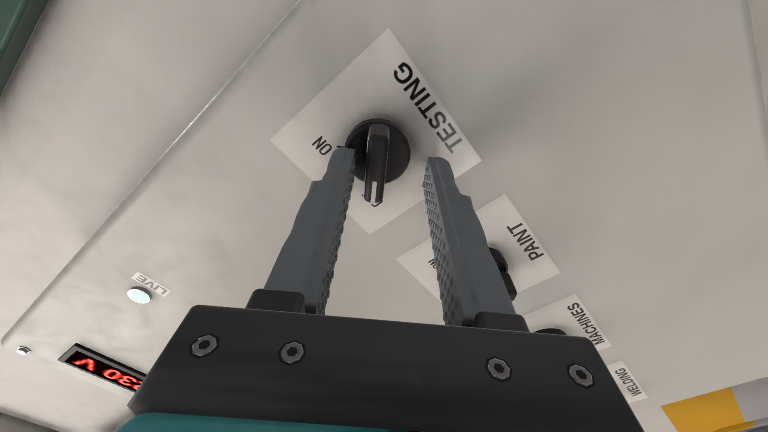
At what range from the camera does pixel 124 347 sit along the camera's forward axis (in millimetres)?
284

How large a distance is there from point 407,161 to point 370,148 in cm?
3.1

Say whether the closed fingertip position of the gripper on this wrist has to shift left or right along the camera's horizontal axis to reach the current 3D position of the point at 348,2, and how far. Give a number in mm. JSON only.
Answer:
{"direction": "left", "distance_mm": 19}

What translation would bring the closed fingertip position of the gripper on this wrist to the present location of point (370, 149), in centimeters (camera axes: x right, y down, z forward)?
(-0.9, -0.5, -2.0)

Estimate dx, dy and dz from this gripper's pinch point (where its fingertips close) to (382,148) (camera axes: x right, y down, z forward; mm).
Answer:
(-4, -5, -21)

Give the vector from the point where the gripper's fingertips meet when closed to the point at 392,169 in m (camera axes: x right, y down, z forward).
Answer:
(0.001, 0.000, 0.006)

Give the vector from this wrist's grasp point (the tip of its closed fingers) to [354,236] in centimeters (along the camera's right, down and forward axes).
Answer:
(-2.3, 3.9, 4.3)

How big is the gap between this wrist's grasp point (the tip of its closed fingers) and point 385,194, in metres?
0.027

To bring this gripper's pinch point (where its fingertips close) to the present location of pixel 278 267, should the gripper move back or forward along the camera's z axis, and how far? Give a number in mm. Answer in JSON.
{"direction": "back", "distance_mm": 80}

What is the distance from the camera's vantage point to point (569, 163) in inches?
7.01

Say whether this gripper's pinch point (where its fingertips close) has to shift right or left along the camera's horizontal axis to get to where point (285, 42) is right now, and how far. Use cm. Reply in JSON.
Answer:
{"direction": "left", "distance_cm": 4.9}

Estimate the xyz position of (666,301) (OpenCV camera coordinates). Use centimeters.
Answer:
(21.3, 6.4, 24.0)

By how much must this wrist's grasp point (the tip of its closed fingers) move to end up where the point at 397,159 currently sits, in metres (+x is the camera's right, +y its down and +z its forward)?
(0.004, -0.005, 0.002)

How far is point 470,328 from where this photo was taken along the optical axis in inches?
2.53

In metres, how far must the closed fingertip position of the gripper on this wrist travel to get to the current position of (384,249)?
0.069

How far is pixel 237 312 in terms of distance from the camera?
0.062 m

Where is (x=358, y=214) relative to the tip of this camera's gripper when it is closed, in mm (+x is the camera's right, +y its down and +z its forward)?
(-19, 24, 33)

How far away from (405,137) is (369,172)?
0.095 ft

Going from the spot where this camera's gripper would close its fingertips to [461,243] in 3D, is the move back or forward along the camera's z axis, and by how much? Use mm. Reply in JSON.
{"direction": "back", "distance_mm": 63}

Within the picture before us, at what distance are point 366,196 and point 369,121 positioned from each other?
0.038 m
